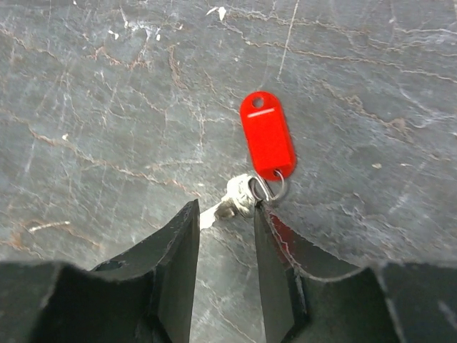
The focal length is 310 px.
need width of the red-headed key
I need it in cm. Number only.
2.2
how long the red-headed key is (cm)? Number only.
4.9
